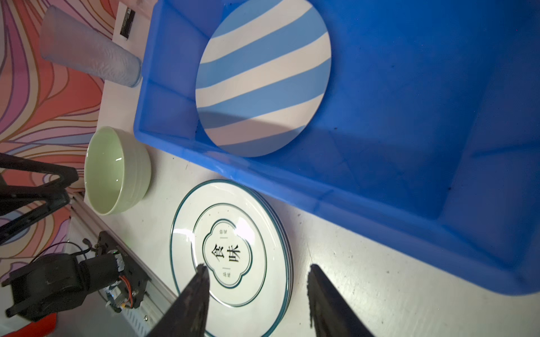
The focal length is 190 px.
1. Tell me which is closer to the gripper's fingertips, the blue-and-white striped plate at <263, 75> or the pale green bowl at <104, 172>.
the blue-and-white striped plate
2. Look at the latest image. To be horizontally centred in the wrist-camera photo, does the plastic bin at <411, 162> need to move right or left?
left
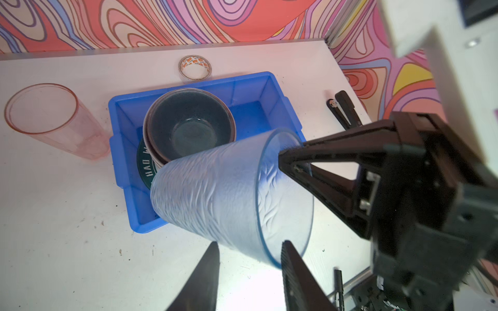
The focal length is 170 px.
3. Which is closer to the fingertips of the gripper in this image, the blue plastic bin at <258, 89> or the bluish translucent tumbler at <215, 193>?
the bluish translucent tumbler
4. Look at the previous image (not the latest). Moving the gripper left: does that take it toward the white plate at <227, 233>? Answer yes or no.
yes
